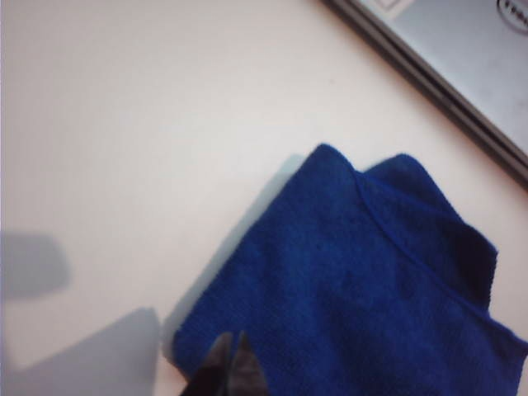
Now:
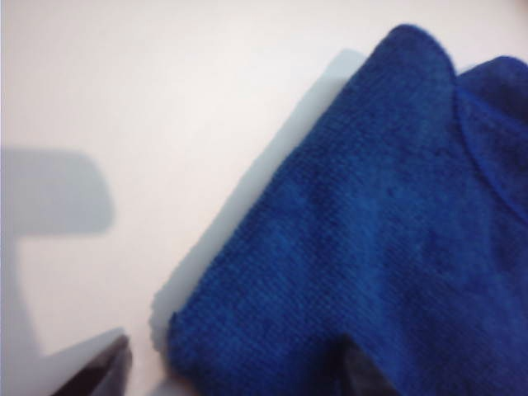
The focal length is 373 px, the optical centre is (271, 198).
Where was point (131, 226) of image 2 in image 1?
[152, 274]
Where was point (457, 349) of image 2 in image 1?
[368, 352]
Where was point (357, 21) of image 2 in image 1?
[300, 135]
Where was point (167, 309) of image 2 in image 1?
[173, 328]
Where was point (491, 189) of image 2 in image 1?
[393, 243]
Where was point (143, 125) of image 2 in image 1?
[160, 210]
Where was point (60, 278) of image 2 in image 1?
[108, 308]
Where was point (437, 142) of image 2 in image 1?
[349, 214]
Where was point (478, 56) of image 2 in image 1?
[388, 151]
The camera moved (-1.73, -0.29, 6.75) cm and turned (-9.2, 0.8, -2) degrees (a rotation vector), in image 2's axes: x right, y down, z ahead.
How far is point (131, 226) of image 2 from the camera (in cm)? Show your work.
Same point in image 1: (152, 274)
Lens distortion: small
Corrected for the turn = (152, 274) rotated by (9.2, -0.8, 2) degrees = (147, 209)
Shift in y = 209 - 226 = -17 px
Pixels from centre = 209 - 198 = 11 px
Depth = (focal length × move down - pixels from centre × move ahead) / shift = (373 × (-0.29) - 11 × 6.75) / (-17) = (-108.17 - 74.25) / (-17) = -182.42 / (-17) = 10.7 cm
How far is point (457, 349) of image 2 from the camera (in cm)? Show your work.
Same point in image 1: (368, 352)
Lens distortion: small
Corrected for the turn = (368, 352) rotated by (9.2, -0.8, 2) degrees = (354, 288)
Shift in x = 354 - 457 = -103 px
Pixels from centre = 354 - 271 = 83 px
Depth = (focal length × move right - pixels from centre × move ahead) / shift = (373 × (-1.73) - 83 × 6.75) / (-103) = (-645.29 - 560.25) / (-103) = -1205.54 / (-103) = 11.7 cm
